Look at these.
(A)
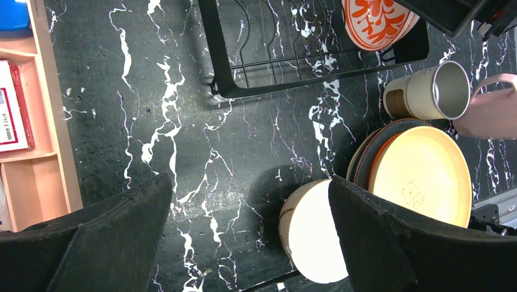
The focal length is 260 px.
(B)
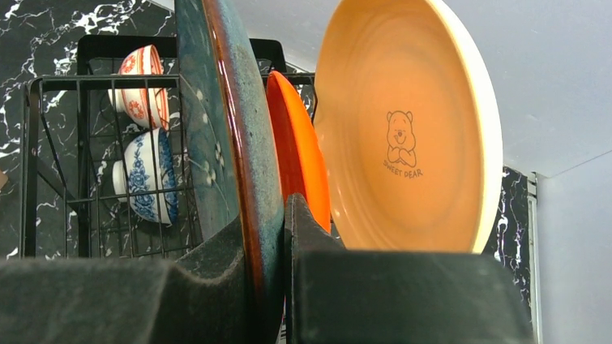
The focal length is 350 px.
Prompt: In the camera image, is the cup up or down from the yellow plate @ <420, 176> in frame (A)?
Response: up

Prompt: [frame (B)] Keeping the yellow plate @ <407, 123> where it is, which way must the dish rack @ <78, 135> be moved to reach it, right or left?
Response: right

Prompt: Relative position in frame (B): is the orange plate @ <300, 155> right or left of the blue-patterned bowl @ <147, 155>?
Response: right

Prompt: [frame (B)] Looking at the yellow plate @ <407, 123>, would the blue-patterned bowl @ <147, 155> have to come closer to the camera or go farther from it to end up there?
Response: closer

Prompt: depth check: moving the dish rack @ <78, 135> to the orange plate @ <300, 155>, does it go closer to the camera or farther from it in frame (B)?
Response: closer

